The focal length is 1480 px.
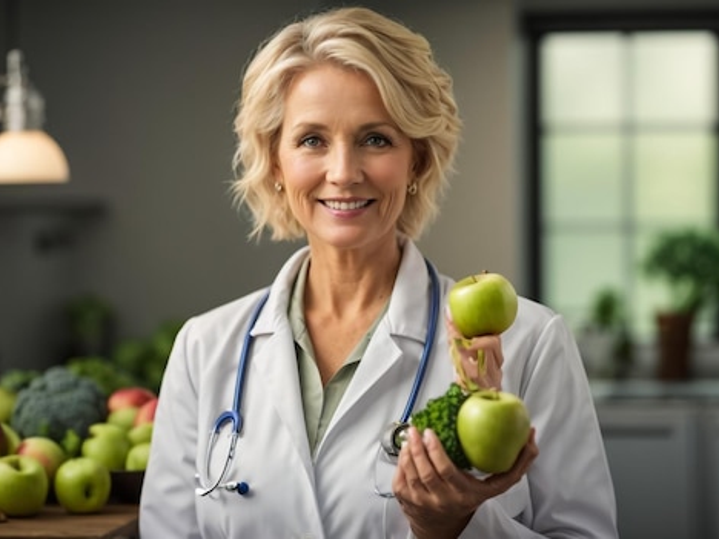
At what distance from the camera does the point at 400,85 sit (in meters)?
1.90

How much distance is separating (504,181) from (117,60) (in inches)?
64.2

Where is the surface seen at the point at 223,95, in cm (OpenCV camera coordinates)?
(-54, -69, 595)

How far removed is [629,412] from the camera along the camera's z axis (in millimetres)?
5701

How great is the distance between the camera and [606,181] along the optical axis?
6.41 metres

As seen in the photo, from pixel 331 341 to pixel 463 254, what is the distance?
3821 mm

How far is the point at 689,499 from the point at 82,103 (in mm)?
2872

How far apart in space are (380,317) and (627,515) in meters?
3.93

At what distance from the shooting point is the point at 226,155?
5961 millimetres

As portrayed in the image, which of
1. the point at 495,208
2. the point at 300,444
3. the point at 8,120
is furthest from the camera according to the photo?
the point at 495,208

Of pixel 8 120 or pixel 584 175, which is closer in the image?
pixel 8 120

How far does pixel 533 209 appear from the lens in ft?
21.1

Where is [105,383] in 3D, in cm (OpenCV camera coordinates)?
(-57, 25, 332)

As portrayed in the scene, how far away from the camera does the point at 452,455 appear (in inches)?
62.8

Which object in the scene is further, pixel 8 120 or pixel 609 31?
pixel 609 31

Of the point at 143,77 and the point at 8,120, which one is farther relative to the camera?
the point at 143,77

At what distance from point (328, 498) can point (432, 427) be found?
1.17ft

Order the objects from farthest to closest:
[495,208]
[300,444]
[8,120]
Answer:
[495,208] → [8,120] → [300,444]

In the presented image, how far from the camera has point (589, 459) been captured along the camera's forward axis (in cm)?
187

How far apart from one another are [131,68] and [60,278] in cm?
90

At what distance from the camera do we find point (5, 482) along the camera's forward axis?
2378 mm

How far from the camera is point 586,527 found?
1.88 metres

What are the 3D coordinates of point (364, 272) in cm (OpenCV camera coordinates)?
(1, 0, 207)
